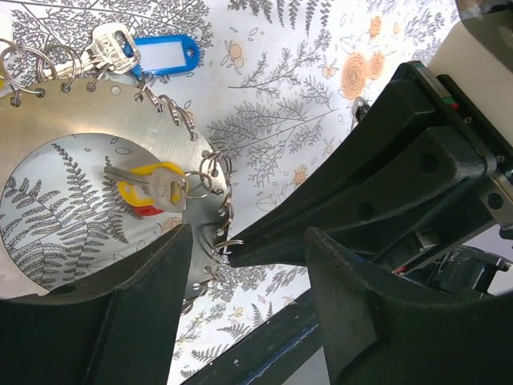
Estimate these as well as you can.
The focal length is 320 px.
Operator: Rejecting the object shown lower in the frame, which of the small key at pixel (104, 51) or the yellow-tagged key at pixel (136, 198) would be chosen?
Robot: the small key
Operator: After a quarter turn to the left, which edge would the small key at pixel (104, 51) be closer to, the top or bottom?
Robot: bottom
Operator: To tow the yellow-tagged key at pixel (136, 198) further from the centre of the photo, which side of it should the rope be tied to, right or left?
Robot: left
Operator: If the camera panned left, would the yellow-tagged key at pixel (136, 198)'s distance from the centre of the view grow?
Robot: no
